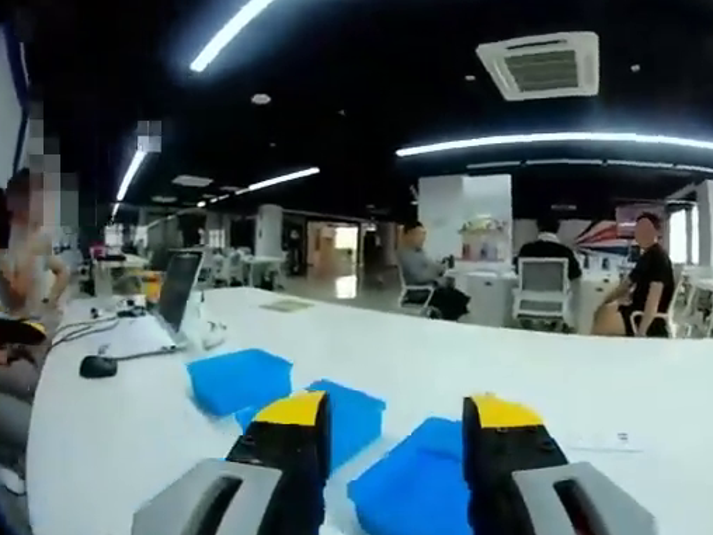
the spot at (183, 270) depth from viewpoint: 74.7 cm
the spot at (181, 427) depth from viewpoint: 32.9 cm
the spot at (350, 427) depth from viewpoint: 30.5 cm
